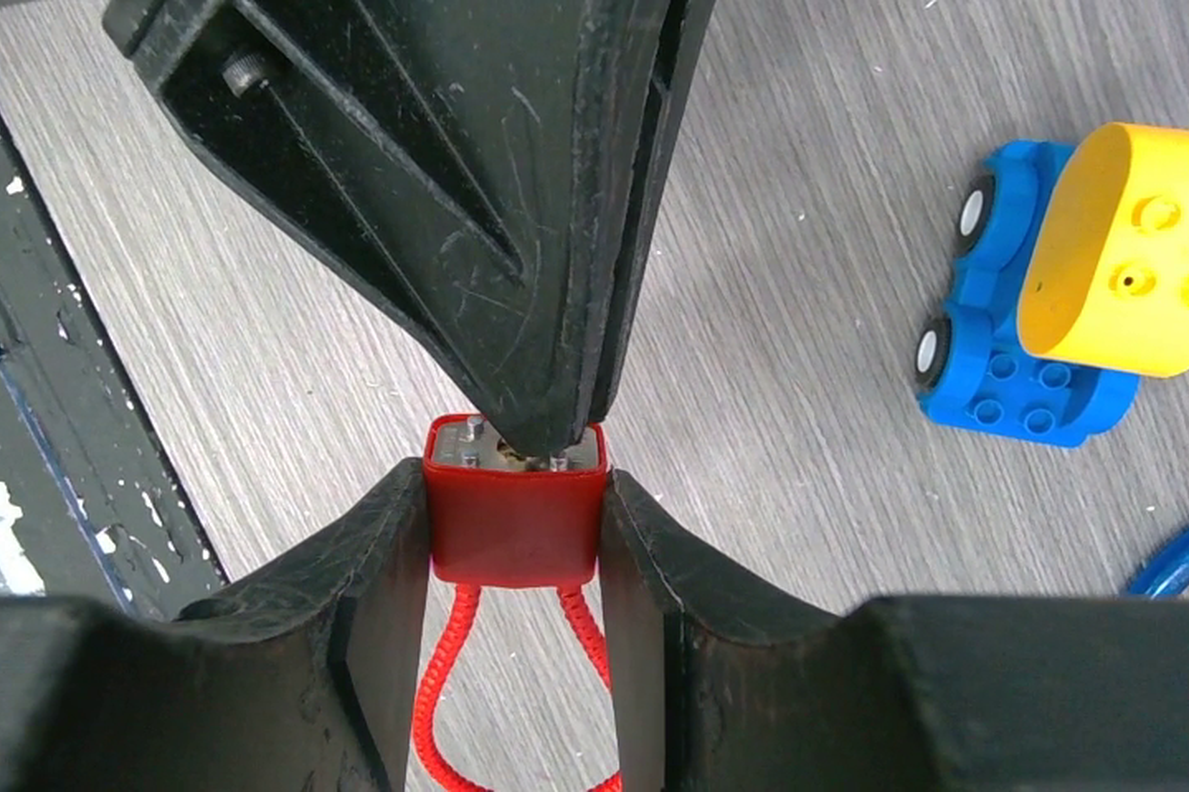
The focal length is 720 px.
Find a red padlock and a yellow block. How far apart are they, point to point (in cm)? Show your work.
Red padlock: pixel (514, 525), depth ≈ 13.3 cm
Yellow block: pixel (1056, 306), depth ≈ 19.5 cm
Gap in the image plane ≈ 15.6 cm
Depth gap = 19.5 − 13.3 = 6.2 cm
Total distance = √(gap in the image plane² + depth gap²) = √(15.6² + 6.2²) = 16.8 cm
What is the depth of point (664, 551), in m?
0.096
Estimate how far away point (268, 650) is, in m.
0.053
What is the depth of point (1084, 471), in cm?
25.8
